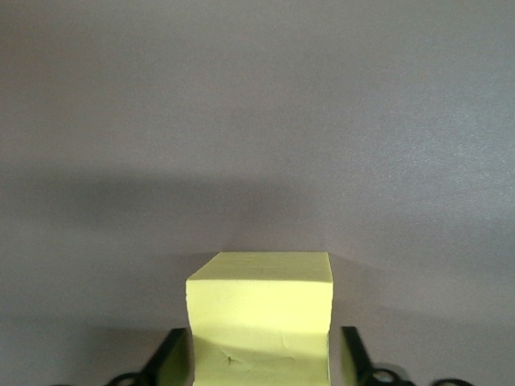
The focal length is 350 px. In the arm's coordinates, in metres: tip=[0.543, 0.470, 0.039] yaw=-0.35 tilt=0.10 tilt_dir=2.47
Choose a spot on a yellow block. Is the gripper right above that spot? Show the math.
Yellow block: pixel (260, 302)
Going straight down, the gripper lands at: (264, 340)
Offset right in the image ≈ 0.003 m
Offset up in the image ≈ 0.027 m
Image right, in the arm's axes = (cos(yaw), sin(yaw)) = (cos(-0.35), sin(-0.35)) = (0.939, -0.343)
Image up, in the arm's axes = (-sin(yaw), cos(yaw)) = (0.343, 0.939)
Move = offset right × image right + offset up × image up = 0.003 × (0.939, -0.343) + 0.027 × (0.343, 0.939) = (0.012, 0.024) m
Target = tip + move = (0.543, 0.470) + (0.012, 0.024) = (0.555, 0.494) m
Length of the move = √(0.012² + 0.024²) = 0.027 m
Lined up (within 0.02 m)? 0.027 ≥ 0.02, so no
